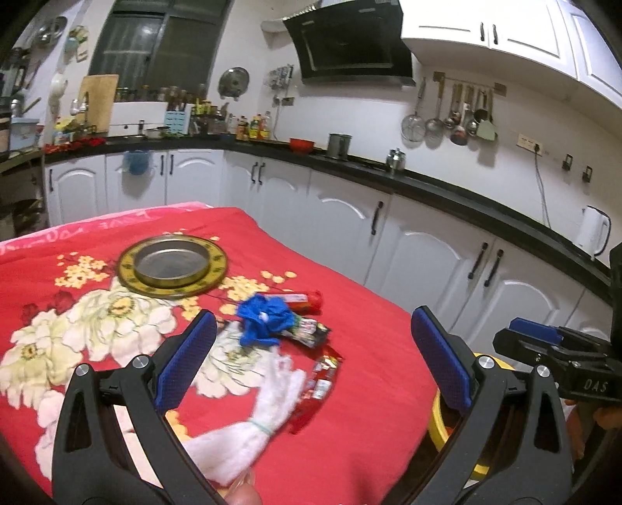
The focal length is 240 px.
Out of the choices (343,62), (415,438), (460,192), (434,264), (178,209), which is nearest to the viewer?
(415,438)

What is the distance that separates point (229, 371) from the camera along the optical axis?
0.708ft

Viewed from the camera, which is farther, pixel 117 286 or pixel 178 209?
pixel 178 209

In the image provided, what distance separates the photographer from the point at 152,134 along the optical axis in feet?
4.492

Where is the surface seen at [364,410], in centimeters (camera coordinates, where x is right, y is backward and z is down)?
(5.6, -20.1, 16.8)

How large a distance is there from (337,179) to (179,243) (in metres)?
0.703

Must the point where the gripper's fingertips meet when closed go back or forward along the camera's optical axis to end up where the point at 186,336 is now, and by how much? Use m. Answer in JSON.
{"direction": "back", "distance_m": 0.049}

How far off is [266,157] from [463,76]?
48.37 inches

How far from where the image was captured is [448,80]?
935 millimetres

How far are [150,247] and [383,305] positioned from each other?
42.7cm

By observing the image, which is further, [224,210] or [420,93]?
[420,93]

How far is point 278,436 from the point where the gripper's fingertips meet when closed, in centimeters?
13.8

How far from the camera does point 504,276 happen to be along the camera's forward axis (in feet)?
1.848

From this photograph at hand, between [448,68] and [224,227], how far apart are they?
142.9 cm

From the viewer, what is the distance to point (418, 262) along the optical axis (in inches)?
30.45

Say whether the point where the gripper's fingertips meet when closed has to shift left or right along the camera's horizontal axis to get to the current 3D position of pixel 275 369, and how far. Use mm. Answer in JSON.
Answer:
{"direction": "left", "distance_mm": 32}

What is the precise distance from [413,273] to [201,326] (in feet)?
2.678

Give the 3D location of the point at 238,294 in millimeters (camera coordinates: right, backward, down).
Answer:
(-106, -335, 69)

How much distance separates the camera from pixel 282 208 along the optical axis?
120.4 centimetres

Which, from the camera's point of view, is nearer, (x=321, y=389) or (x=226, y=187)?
(x=321, y=389)

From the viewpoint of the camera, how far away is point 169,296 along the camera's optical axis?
28.0cm

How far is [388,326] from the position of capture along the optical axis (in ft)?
1.097

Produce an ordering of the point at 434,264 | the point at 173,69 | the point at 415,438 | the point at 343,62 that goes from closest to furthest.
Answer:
1. the point at 415,438
2. the point at 434,264
3. the point at 343,62
4. the point at 173,69

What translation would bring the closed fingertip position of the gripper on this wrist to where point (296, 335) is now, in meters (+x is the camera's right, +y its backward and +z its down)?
(-0.016, -0.132, 0.067)

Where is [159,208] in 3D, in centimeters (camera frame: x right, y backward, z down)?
(-43.8, -58.6, -11.1)

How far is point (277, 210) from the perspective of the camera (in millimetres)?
1239

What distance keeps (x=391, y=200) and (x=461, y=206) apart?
254 mm
